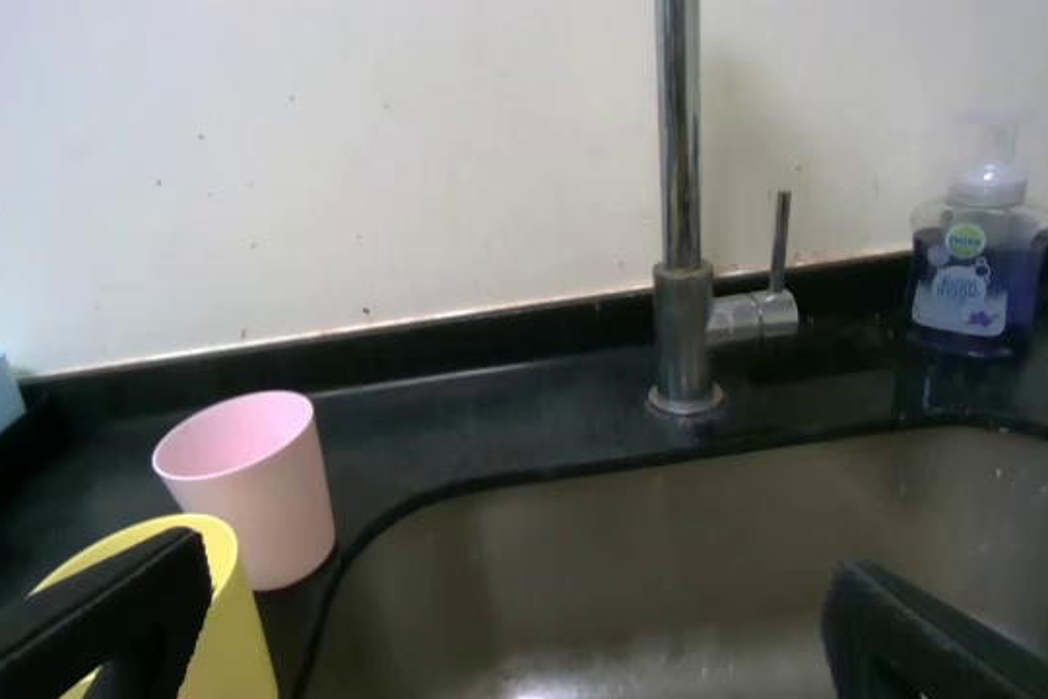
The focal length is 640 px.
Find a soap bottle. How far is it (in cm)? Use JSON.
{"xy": [986, 232], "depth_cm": 41.3}
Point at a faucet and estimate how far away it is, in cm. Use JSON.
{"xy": [701, 321], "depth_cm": 40.3}
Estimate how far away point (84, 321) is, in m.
0.495
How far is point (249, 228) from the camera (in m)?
0.470
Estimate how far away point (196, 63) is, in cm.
42.3
